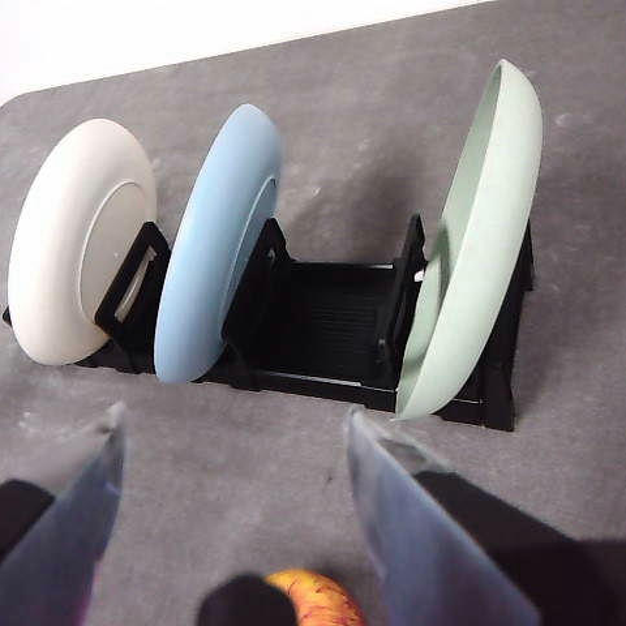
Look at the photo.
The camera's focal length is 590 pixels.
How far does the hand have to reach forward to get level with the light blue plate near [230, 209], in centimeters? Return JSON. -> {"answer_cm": 20.9}
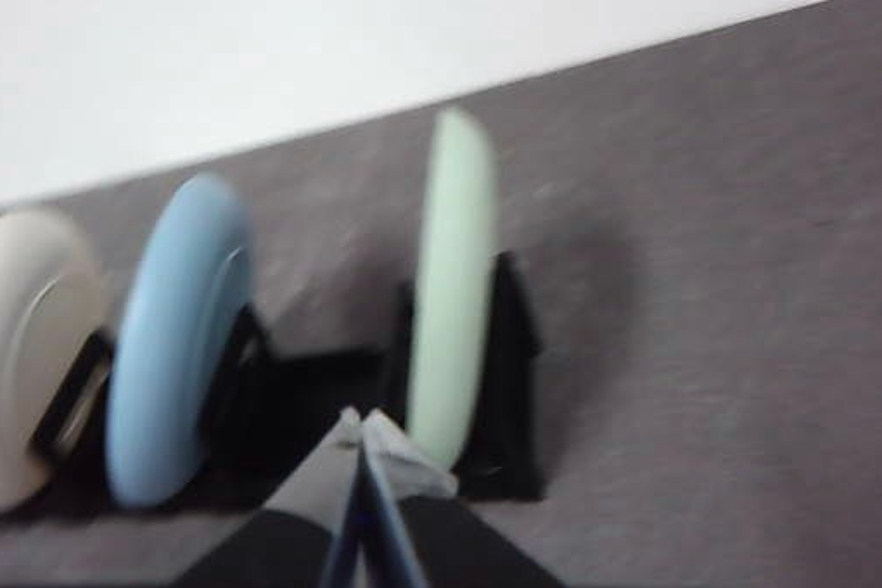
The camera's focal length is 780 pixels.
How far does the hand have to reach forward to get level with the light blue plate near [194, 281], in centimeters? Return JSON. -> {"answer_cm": 24.9}
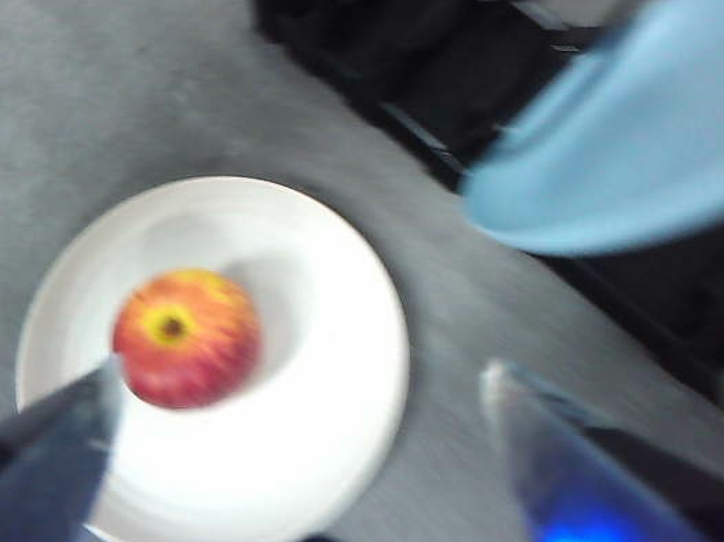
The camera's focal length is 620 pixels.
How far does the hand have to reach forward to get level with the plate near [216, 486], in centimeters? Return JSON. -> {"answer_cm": 14.3}
